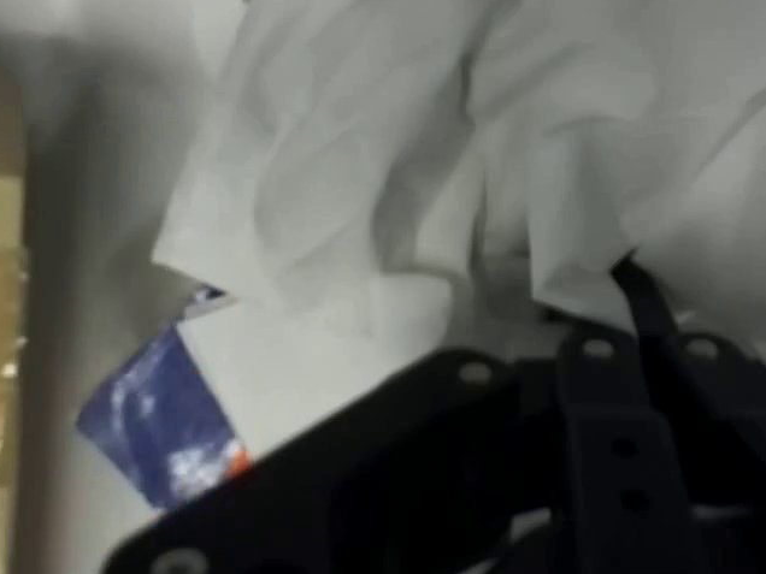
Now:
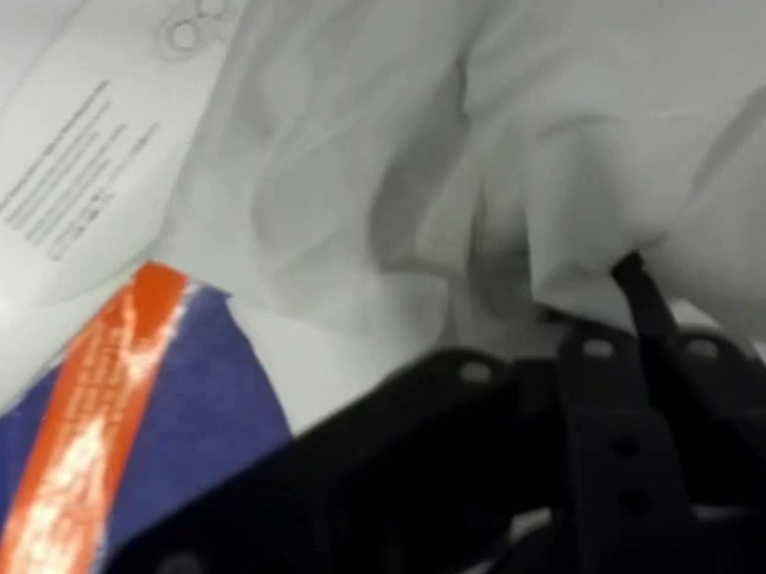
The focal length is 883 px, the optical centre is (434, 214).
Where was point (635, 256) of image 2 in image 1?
moved
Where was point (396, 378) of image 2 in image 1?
on the gripper
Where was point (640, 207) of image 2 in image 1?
moved
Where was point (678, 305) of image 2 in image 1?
moved
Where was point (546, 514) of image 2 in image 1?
on the gripper
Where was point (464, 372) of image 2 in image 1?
on the gripper
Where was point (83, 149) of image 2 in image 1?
out of view
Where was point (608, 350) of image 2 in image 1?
on the gripper
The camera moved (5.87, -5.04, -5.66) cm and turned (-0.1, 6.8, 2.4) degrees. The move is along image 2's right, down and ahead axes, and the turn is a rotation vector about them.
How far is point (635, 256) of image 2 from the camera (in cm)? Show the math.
Match in image 1: it moved, so can't triangulate
Depth by eye ≈ 15.6 cm
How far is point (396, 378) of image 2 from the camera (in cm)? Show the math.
Match in image 1: it moves with the camera, so can't triangulate
Depth by eye ≈ 11.9 cm
